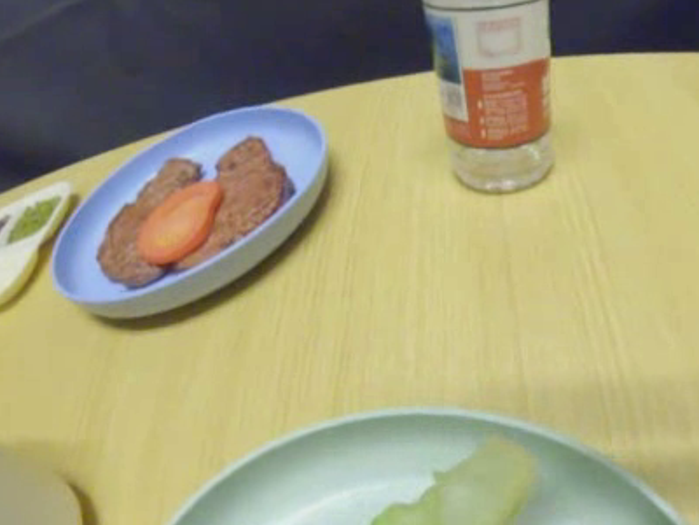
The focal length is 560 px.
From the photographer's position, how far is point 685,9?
49.1 cm

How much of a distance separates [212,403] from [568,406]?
163 millimetres

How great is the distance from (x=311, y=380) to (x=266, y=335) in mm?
46

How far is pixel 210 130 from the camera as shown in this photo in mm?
447

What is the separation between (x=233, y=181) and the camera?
1.257 feet

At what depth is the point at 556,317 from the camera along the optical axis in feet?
0.790

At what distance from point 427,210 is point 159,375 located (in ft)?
0.606

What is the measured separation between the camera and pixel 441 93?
0.295 metres

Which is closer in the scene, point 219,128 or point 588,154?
point 588,154

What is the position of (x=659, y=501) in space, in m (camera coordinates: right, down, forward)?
(0.090, 0.081, 0.134)

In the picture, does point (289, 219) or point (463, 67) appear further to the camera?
point (289, 219)

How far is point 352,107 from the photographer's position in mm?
470

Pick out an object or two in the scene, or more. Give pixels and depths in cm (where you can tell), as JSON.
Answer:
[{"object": "round wooden table", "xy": [684, 296], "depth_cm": 22.9}, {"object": "water bottle", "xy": [484, 18]}, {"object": "blue plate", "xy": [264, 163], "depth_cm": 39.0}]

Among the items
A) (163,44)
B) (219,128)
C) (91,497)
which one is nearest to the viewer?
(91,497)

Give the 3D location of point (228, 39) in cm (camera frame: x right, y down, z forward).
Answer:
(-15.1, -28.9, 58.0)

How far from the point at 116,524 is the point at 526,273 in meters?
0.243

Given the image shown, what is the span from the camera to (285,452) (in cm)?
19.3

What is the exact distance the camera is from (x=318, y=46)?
585 mm
